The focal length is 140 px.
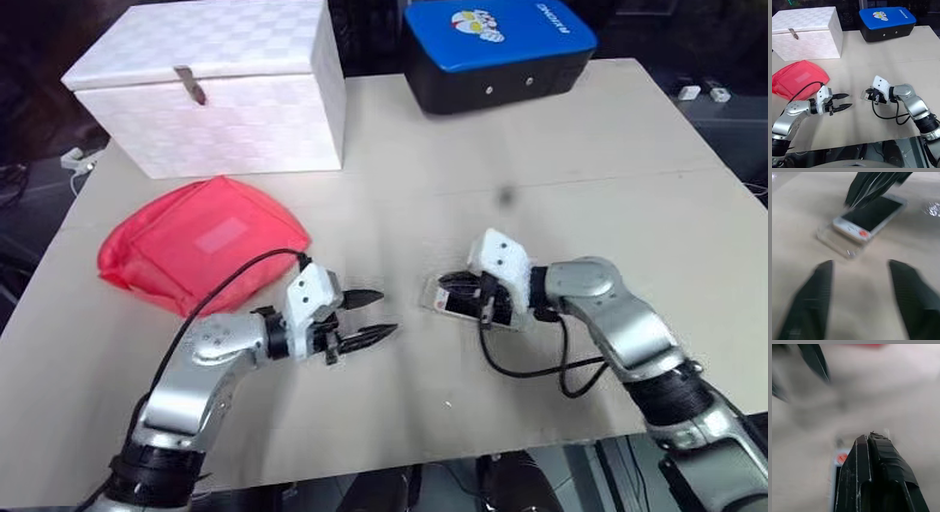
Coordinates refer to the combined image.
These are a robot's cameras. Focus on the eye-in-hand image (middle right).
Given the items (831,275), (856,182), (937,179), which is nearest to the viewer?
(831,275)

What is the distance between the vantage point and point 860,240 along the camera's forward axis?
163 millimetres

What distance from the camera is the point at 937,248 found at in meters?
0.179

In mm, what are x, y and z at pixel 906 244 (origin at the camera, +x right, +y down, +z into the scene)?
(65, -15, 181)

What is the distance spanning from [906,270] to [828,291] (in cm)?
4.8

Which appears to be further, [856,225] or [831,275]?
[856,225]

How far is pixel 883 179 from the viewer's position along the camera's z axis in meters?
0.129

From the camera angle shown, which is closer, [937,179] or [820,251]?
[820,251]

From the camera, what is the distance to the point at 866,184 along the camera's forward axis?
0.123 meters

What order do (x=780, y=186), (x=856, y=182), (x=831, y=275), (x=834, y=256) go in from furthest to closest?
(x=780, y=186) → (x=834, y=256) → (x=856, y=182) → (x=831, y=275)

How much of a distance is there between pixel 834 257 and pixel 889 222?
10.4cm

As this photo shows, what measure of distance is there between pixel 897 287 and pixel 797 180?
288 millimetres

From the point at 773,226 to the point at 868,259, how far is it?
13.5cm

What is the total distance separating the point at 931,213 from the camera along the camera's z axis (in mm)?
235

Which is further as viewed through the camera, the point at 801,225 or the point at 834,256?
the point at 801,225

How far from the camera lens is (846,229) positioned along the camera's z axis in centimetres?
17.2

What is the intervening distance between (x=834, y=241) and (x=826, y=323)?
115 millimetres

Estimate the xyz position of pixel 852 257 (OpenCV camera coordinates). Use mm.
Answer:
(-4, 2, 159)

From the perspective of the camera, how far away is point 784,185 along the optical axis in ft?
0.830

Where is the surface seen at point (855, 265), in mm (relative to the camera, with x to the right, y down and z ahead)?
(0, 11, 150)

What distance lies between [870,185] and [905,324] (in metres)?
0.113

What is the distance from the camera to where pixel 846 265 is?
0.149 metres

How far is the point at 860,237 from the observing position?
0.163 meters
